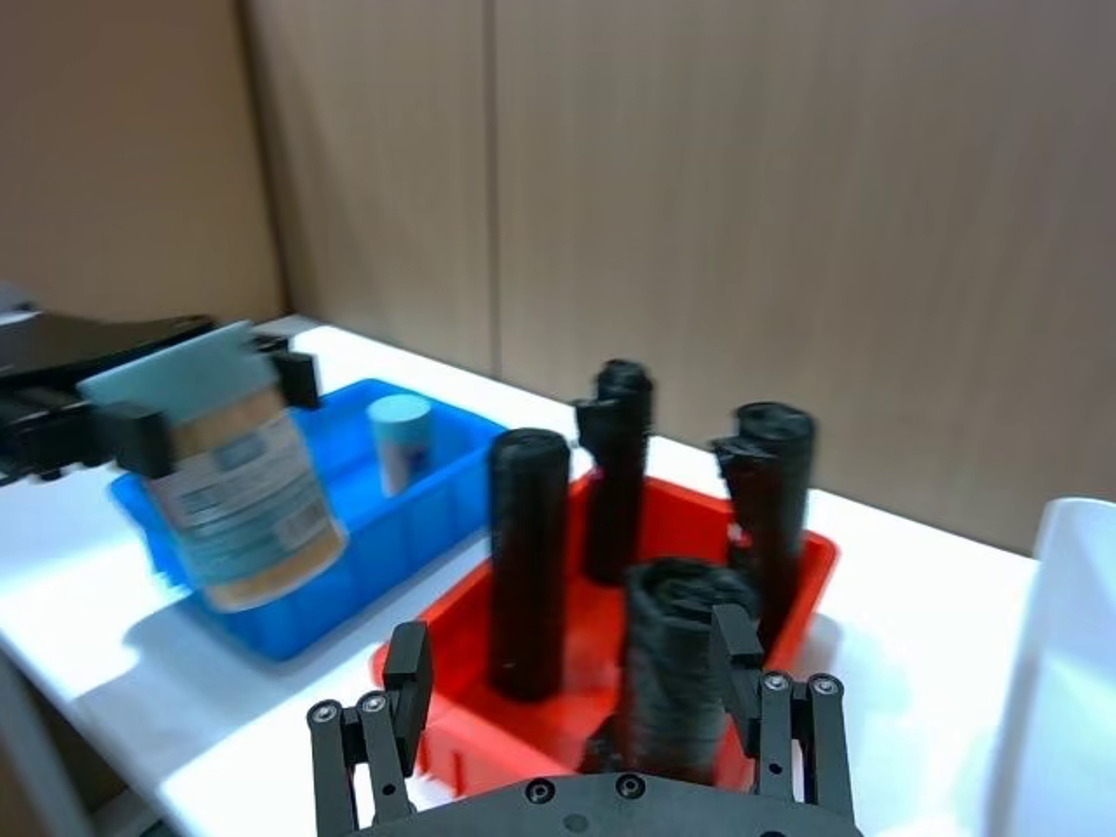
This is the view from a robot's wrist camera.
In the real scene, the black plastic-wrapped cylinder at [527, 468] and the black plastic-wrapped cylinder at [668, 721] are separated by 0.130 m, point to point.
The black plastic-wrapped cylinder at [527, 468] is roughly 0.037 m across.
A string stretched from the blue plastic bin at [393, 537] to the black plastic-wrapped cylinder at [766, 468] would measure 0.250 m.
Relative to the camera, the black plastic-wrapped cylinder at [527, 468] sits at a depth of 0.330 m.
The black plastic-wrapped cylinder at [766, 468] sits 0.366 m from the camera.
